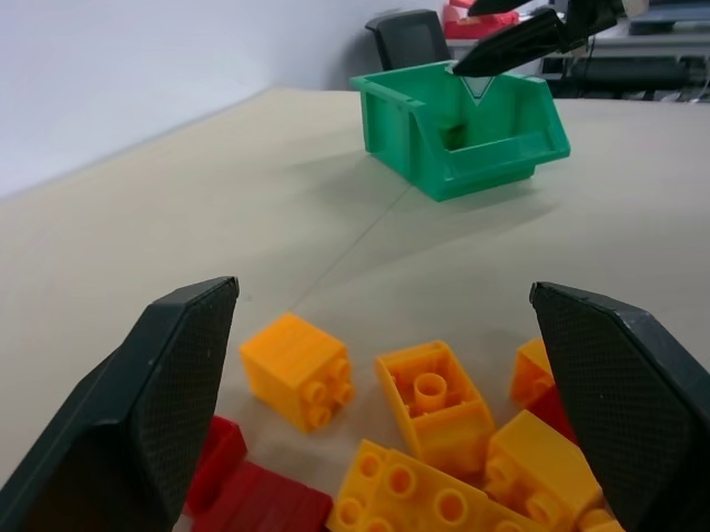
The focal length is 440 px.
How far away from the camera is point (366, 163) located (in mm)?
472

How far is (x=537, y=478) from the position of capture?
13.6 centimetres

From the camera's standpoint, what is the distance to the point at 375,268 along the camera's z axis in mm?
299

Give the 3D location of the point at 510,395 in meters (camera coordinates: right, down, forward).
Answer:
(0.069, 0.057, 0.193)

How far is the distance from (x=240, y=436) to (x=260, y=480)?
0.084 feet

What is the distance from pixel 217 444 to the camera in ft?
0.519

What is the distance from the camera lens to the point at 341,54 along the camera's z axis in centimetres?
88.8

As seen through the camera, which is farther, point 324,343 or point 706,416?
point 324,343

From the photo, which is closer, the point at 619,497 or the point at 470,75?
the point at 619,497

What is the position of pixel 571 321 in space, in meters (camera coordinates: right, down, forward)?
(0.043, 0.011, 0.085)

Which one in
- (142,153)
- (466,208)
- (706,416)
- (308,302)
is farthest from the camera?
(142,153)

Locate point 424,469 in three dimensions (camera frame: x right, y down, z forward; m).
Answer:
(0.022, 0.063, 0.136)

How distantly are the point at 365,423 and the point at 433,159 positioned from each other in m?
0.241

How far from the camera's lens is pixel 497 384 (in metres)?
0.199

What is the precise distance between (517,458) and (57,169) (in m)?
0.547

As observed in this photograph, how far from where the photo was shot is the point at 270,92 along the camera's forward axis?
32.02 inches

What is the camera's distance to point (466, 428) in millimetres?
163

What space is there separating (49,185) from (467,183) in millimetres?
455

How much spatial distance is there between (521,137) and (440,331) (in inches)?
8.76

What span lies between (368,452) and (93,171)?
536 mm

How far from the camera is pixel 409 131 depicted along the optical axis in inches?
14.91

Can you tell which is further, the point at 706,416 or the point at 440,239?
the point at 440,239

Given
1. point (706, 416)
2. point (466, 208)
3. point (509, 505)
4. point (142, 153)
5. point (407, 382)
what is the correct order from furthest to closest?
1. point (142, 153)
2. point (466, 208)
3. point (407, 382)
4. point (509, 505)
5. point (706, 416)
